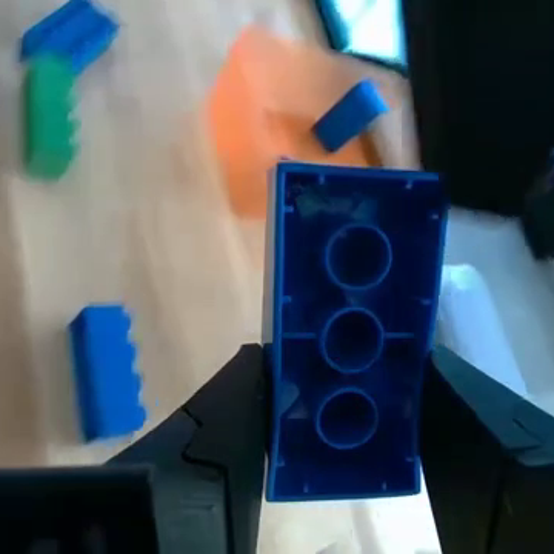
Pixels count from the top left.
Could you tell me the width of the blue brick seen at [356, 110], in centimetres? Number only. 3.3
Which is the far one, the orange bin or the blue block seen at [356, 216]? orange bin
